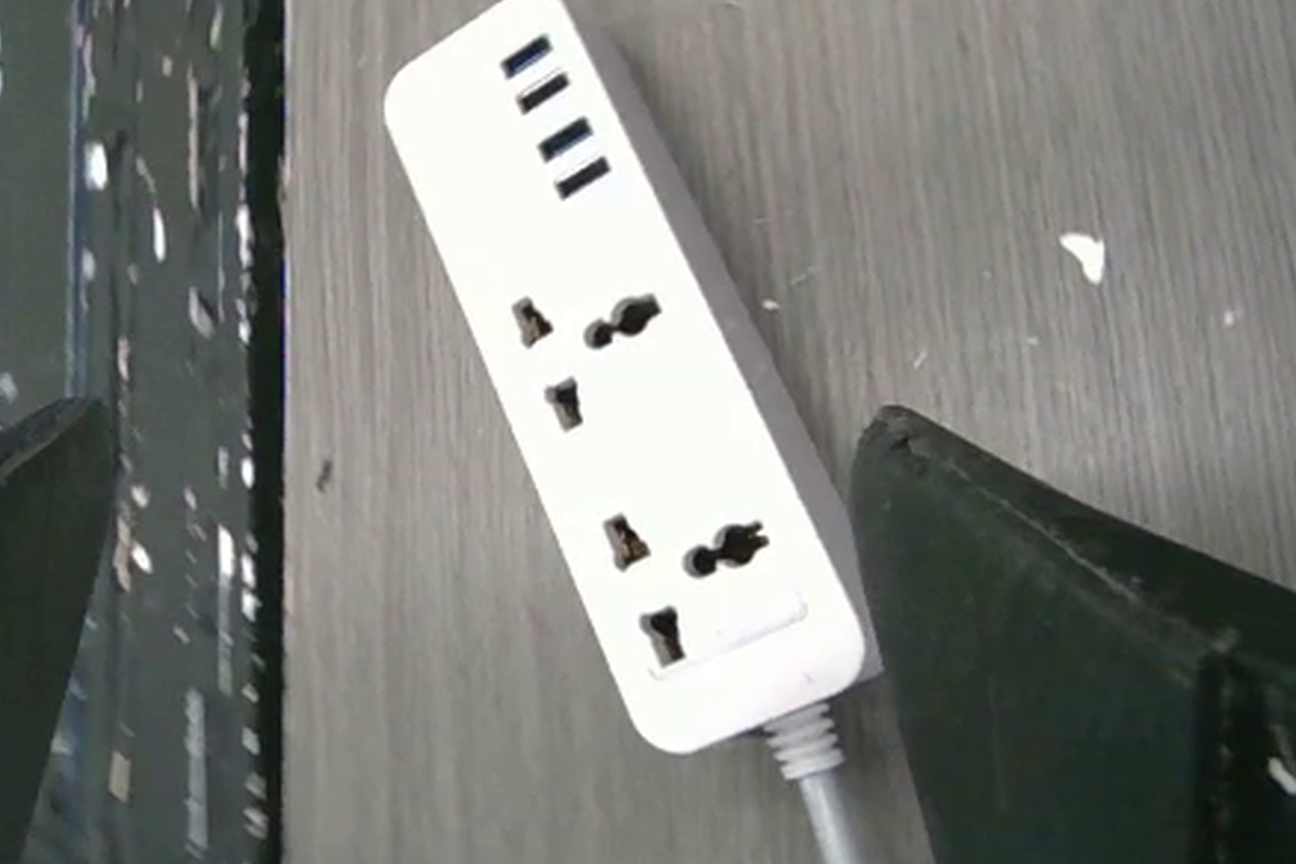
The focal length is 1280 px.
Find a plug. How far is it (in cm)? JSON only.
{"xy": [699, 516], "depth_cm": 24.5}
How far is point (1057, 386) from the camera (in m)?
0.247
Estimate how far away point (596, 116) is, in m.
0.269
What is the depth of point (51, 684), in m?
0.134
